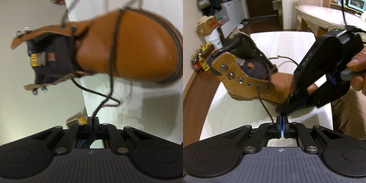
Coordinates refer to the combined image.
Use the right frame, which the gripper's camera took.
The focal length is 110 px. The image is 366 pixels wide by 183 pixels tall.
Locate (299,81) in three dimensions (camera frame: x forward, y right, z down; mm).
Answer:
(156, 38, -16)

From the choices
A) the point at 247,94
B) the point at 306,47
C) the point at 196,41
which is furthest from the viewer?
the point at 196,41

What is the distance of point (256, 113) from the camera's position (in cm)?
28.3

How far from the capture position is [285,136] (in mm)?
93

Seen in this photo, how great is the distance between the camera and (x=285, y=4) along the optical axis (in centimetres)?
142.2

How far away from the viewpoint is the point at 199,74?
4.926ft

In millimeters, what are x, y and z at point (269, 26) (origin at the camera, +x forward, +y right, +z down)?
(2190, -150, -1558)

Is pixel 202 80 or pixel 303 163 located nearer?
pixel 303 163

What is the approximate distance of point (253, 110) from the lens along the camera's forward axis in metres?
0.289

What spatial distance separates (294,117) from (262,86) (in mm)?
105

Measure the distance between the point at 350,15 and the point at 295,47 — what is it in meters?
0.871

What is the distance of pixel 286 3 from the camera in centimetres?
140.3

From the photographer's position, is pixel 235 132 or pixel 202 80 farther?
pixel 202 80

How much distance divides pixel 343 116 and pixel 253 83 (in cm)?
77.4

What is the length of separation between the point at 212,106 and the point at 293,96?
285 mm

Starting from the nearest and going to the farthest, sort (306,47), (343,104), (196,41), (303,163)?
(303,163), (306,47), (343,104), (196,41)

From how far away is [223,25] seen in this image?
1733mm

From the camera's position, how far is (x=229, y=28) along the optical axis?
1961 mm

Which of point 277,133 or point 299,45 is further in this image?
point 299,45

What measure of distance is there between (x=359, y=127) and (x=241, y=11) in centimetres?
347.3

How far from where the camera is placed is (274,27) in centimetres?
210.8

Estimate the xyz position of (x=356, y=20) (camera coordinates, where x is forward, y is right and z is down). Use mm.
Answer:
(503, 635, -573)

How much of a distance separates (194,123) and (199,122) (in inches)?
4.20
